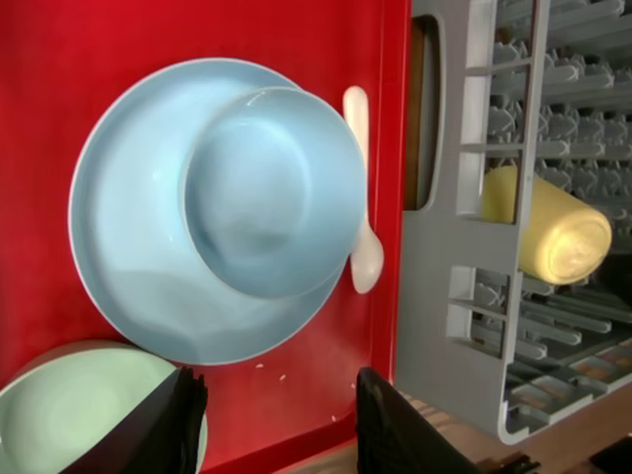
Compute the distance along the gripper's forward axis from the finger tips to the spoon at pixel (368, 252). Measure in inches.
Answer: 8.8 in ahead.
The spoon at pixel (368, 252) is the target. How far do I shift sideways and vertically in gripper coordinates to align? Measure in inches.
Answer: It's 2.7 in right and 3.3 in down in the gripper's frame.
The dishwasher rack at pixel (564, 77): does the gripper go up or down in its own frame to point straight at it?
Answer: Shift up.
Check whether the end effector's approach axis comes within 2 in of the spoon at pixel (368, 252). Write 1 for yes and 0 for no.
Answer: 0
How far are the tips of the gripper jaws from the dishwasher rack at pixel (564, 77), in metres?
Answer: I estimate 0.321 m.
